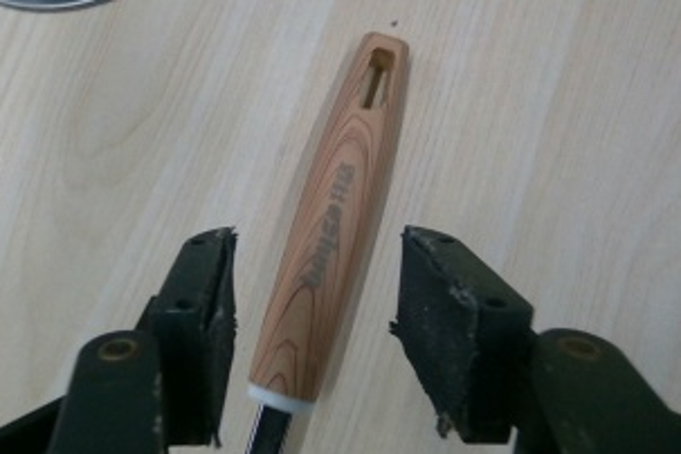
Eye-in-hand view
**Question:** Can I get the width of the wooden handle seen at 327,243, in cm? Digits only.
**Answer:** 2.2

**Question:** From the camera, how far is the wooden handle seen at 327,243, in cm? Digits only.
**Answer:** 14.4

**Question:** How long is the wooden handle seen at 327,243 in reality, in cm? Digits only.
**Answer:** 11.9

